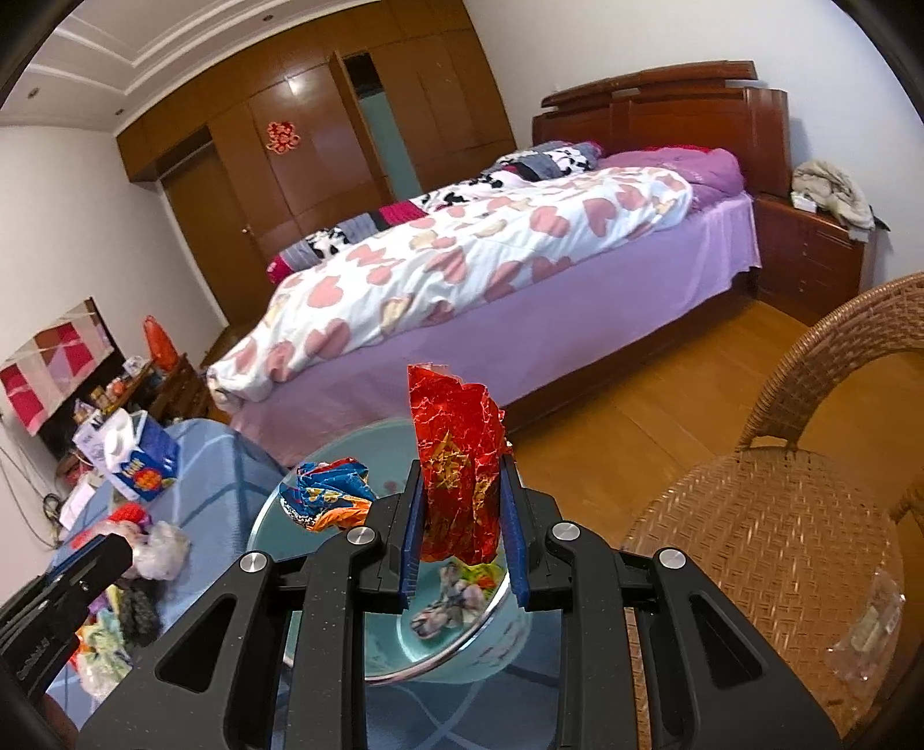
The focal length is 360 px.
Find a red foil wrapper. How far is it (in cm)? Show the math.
Pixel: (455, 461)
Endpoints: (421, 466), (499, 460)
Size in the image = √((499 - 421)² + (466 - 460)²) = 78 px
Real size ≈ 2.4 cm
Depth = focal length × real size / size in the image = 360 × 2.4 / 78 = 11.1 cm
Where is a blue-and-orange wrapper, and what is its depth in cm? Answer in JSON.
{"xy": [327, 499], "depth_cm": 14.9}
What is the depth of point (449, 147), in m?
2.931
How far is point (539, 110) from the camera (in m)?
2.400
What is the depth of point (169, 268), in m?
2.570
